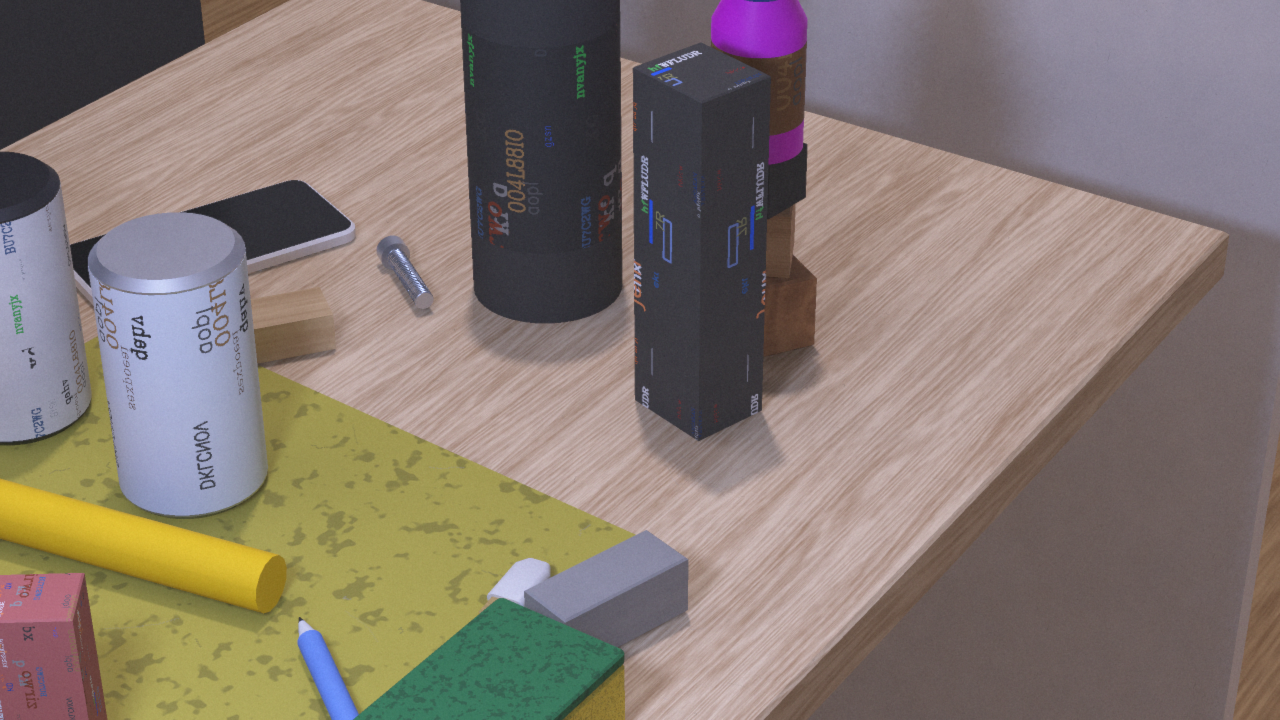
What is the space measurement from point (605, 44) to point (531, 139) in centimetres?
5.7

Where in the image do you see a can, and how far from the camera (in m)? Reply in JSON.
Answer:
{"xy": [179, 363], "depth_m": 1.032}

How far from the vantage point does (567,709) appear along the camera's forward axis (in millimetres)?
919

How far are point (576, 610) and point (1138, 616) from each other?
685 mm

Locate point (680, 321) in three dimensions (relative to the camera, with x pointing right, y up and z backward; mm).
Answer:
(18, 17, -1107)

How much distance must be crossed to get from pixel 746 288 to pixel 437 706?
10.96 inches

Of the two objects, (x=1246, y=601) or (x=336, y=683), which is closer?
(x=336, y=683)

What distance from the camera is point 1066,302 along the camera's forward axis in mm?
1235

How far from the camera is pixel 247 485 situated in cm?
108.2

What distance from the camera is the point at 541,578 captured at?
1.032 meters

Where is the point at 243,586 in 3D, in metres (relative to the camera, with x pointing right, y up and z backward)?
(-0.163, -0.093, -1.009)

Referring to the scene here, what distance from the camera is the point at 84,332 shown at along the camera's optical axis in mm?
1214

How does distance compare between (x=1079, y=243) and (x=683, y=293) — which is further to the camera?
(x=1079, y=243)

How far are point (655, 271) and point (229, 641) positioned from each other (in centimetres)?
25.5

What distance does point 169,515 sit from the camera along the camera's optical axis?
3.525 feet

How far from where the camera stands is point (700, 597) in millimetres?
1032

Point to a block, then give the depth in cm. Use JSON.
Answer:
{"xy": [617, 590], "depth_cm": 98.9}

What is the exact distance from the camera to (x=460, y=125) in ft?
4.606

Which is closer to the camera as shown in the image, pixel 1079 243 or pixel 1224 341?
pixel 1079 243
